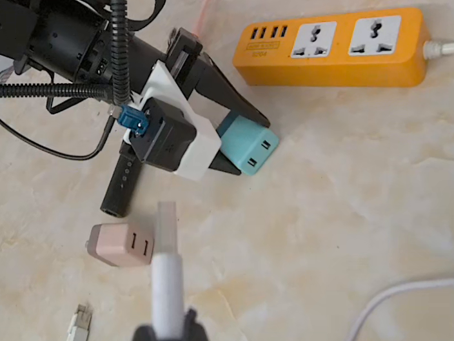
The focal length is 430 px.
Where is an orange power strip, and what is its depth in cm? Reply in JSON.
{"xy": [346, 50], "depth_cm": 34.6}
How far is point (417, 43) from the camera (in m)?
0.313
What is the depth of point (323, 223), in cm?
31.9
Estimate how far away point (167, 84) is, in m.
0.293
